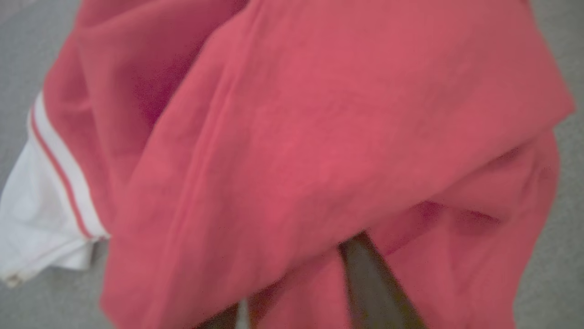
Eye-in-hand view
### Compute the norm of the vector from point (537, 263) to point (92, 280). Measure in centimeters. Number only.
21.2

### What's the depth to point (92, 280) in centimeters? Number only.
10.9

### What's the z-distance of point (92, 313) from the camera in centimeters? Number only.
10.6

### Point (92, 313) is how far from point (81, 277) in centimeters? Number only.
1.9

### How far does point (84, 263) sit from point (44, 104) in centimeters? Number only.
7.6

